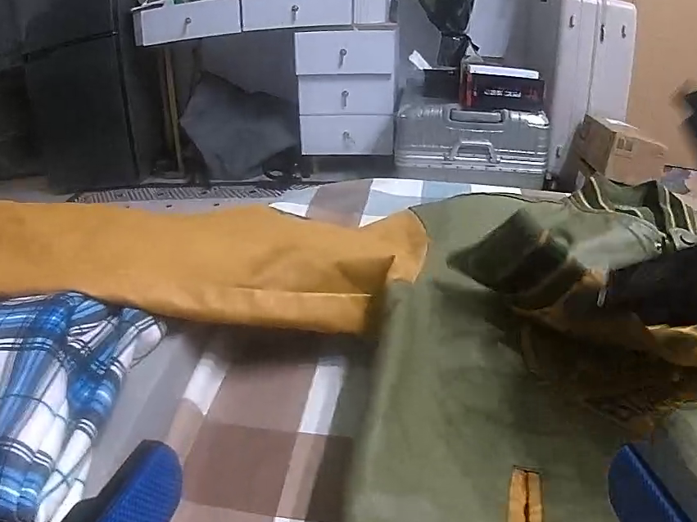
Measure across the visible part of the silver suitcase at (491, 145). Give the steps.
Real size ≈ 44.0 cm
Endpoints: (395, 138), (547, 150)
Size in the image = √((547 - 395)² + (150 - 138)²) = 152 px
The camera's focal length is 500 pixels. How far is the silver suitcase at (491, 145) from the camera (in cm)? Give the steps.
Distance = focal length × real size / size in the image = 500 × 44.0 / 152 = 144.7 cm
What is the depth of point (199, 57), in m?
1.650
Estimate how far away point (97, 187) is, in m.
1.692
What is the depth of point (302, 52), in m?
1.450
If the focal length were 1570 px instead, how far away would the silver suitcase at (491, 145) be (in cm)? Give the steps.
Distance = focal length × real size / size in the image = 1570 × 44.0 / 152 = 454.5 cm
